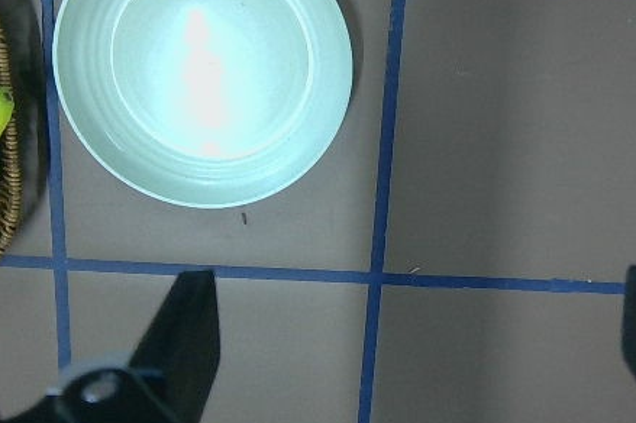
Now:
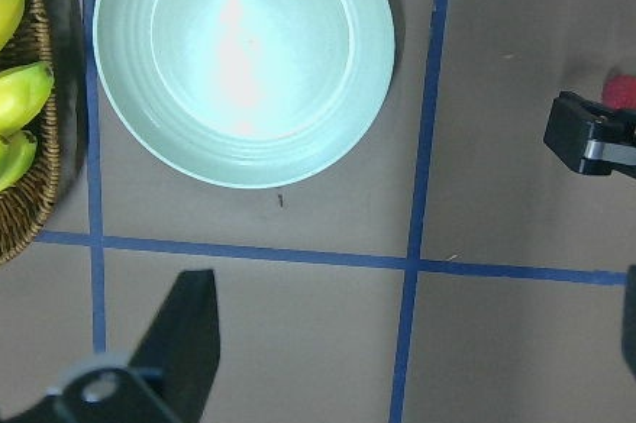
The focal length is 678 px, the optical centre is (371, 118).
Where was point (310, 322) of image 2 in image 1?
[276, 338]
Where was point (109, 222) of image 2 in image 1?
[72, 244]
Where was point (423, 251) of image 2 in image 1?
[386, 265]
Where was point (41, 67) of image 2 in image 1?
[0, 92]
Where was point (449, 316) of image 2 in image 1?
[413, 328]
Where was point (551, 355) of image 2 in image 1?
[513, 363]
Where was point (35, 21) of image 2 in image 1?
out of view
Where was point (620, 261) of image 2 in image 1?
[577, 269]
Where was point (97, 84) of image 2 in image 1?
[58, 108]
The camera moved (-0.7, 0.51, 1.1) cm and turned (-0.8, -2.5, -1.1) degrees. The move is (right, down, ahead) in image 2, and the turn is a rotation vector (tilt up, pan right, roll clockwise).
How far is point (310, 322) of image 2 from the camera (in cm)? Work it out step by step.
Match in image 1: (276, 338)
Lens distortion: small
Corrected for the turn = (276, 338) rotated by (0.8, 2.5, 1.1) degrees = (302, 325)
Shift in x = 302 − 310 = -8 px, too small to triangulate
Depth by eye ≈ 52.5 cm
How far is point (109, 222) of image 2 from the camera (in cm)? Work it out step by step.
Match in image 1: (72, 244)
Lens distortion: small
Corrected for the turn = (72, 244) rotated by (0.8, 2.5, 1.1) degrees = (105, 227)
Shift in y = 227 − 222 = 5 px, too small to triangulate
Depth by eye ≈ 50.5 cm
